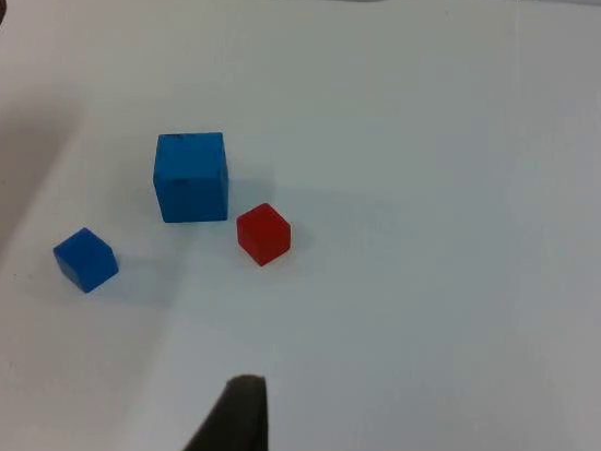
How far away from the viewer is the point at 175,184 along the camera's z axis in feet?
1.587

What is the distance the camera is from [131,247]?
19.80 inches

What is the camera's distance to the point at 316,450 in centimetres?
39.3

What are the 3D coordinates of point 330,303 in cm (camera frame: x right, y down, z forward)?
(2.1, 5.4, 46.4)

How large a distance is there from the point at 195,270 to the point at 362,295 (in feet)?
0.405

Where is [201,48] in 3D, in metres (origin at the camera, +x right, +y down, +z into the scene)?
(-0.099, -0.177, 0.672)

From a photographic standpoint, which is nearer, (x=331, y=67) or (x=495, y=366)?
(x=495, y=366)

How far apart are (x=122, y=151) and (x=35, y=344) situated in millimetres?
193

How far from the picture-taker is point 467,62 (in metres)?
0.644

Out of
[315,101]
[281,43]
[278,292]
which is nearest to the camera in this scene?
[278,292]

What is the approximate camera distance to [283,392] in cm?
41.9

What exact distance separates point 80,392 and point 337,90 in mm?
353

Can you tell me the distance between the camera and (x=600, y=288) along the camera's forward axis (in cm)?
46.4

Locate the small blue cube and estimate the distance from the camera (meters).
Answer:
[84, 258], 0.461 meters

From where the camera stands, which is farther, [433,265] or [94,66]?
[94,66]

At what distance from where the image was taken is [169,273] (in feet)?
1.592

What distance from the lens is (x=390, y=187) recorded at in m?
0.537

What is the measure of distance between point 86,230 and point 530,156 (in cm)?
35.6
